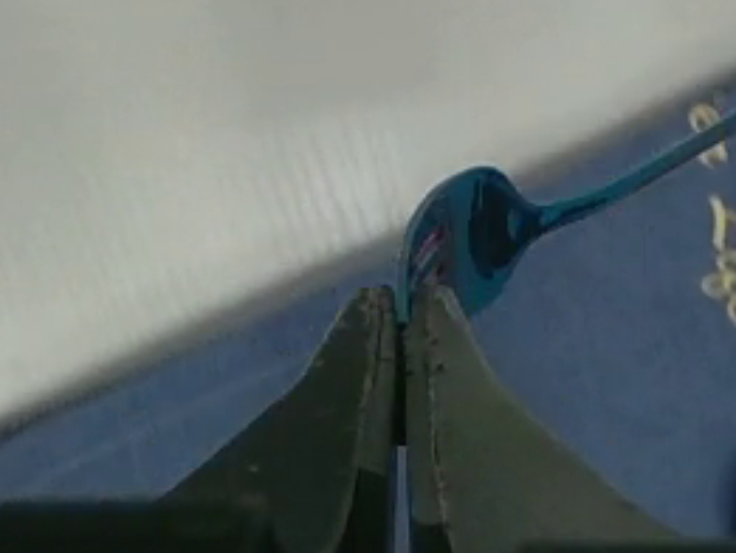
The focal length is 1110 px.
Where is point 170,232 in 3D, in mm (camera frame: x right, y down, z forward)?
(-63, -15, 354)

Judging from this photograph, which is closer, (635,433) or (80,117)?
(80,117)

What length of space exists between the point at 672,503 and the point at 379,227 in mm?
171

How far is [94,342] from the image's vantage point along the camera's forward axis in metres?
0.35

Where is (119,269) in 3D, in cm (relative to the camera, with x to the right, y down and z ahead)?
(-7.8, -0.3, 34.9)

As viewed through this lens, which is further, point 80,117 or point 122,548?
point 80,117

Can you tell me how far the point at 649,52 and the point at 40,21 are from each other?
23.0cm

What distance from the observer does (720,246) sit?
43.8 centimetres

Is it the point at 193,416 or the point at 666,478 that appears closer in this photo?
the point at 193,416

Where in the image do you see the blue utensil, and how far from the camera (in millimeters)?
(607, 181), 409 millimeters

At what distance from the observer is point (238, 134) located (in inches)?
14.16

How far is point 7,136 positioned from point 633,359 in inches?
9.60

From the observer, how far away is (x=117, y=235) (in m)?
0.35

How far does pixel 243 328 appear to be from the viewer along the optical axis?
361mm

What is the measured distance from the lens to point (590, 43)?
1.353 feet

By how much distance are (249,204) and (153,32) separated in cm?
6.3

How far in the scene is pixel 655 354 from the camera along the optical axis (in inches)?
17.04

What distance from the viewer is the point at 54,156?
337 mm
